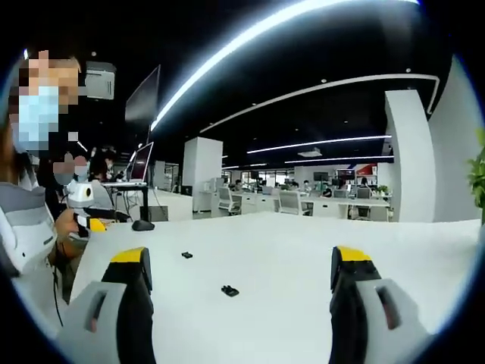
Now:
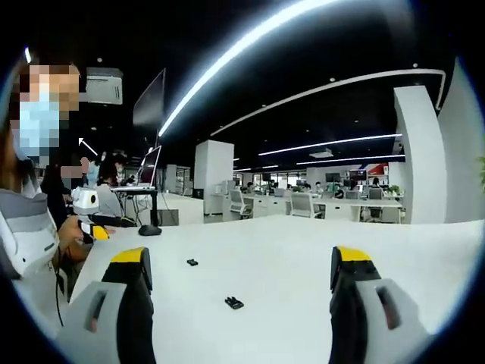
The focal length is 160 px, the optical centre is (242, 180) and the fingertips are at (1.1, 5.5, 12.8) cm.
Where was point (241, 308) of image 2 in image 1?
[237, 295]
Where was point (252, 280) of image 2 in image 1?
[246, 272]
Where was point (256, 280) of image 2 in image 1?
[250, 271]
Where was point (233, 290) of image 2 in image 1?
[229, 280]
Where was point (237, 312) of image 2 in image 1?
[233, 299]
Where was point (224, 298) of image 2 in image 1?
[220, 287]
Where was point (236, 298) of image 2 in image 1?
[231, 287]
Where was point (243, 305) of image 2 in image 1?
[239, 293]
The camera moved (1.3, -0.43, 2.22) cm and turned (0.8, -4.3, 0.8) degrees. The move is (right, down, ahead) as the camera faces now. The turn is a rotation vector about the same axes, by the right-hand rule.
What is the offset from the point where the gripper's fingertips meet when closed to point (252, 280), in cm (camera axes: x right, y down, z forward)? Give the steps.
Same point in image 1: (246, 272)
Lens distortion: too large to triangulate
Estimated depth ~ 29.4 cm
Right of the camera ~ 2.1 cm
Down from the camera ~ 21.5 cm
Offset = (right, down, depth) - fingertips = (2.1, 21.5, 29.4) - (1.1, 5.5, 12.8) = (1.0, 16.0, 16.6) cm
Would the fingertips close on that exact spot? no
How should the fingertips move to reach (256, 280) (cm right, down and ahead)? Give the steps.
Same point in image 1: (250, 271)
Lens distortion: too large to triangulate
Estimated depth ~ 29.6 cm
Right of the camera ~ 3.0 cm
Down from the camera ~ 21.5 cm
Offset = (right, down, depth) - fingertips = (3.0, 21.5, 29.6) - (1.1, 5.5, 12.8) = (1.9, 16.0, 16.8) cm
Would the fingertips close on that exact spot? no
